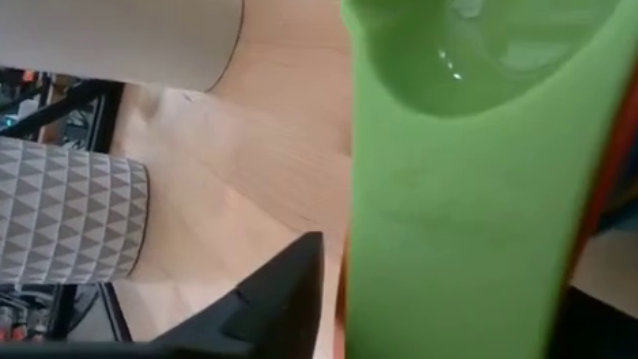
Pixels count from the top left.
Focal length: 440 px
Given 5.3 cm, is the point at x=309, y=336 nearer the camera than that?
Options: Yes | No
No
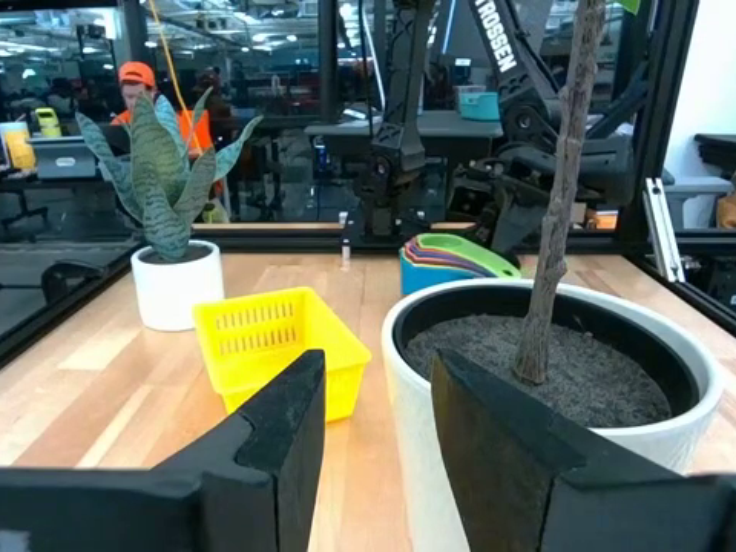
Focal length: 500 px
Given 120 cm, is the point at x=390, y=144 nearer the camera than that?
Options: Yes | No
Yes
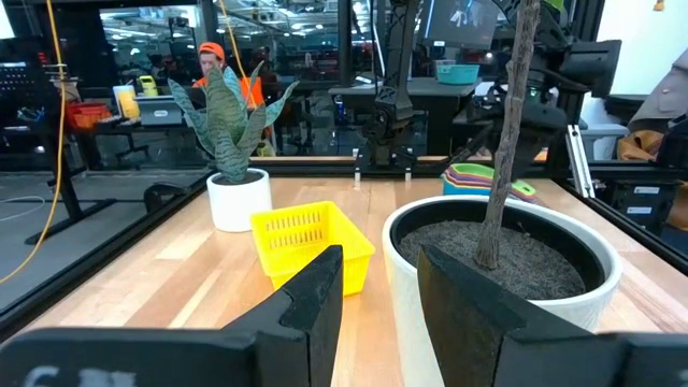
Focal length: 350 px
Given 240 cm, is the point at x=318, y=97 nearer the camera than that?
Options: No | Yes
No
